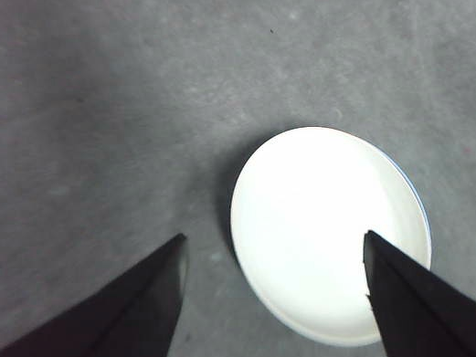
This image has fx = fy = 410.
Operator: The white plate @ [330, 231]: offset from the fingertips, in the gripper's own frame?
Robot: 5.2 centimeters right, 15.4 centimeters down, 25.1 centimeters forward
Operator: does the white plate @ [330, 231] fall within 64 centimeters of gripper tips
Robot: yes
